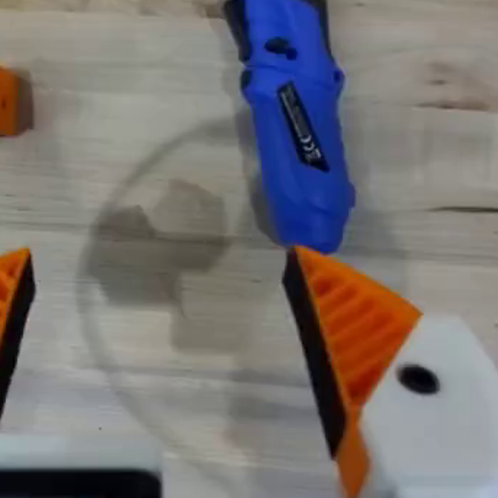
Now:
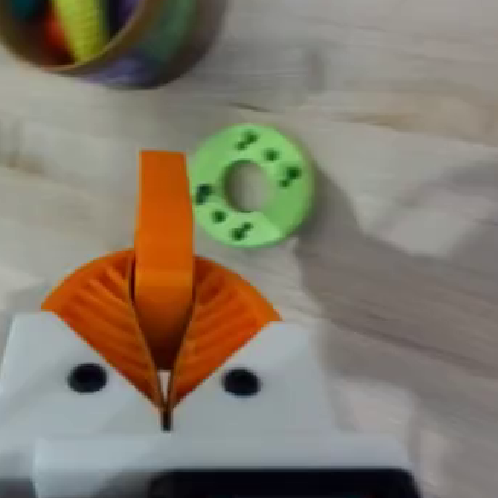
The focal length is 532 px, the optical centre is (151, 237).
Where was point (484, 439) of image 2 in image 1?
[142, 301]
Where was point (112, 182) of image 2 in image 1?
out of view
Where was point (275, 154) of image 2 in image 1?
out of view
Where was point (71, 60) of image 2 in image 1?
out of view
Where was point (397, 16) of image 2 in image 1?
out of view
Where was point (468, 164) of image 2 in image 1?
[76, 36]
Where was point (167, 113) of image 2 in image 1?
out of view
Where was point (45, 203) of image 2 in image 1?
out of view
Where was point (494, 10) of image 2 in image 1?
out of view
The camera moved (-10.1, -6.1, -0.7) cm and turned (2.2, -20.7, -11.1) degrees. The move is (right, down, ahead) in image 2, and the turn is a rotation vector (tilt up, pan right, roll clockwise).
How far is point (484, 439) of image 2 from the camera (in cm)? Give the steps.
In image 1: (142, 301)
Lens distortion: small
Corrected for the turn = (142, 301) rotated by (-2.2, 20.7, 11.1) degrees = (325, 343)
Shift in x = 325 - 484 = -159 px
Pixels from centre = 325 - 151 = 174 px
Depth = (focal length * move right - pixels from centre * move ahead) / shift = (532 * (-10.1) - 174 * (-0.7)) / (-159) = (-5373.2 - (-121.8)) / (-159) = -5251.4 / (-159) = 33.0 cm
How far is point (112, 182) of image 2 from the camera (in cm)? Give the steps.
In image 1: out of view, so can't triangulate
Estimated depth: about 44.4 cm
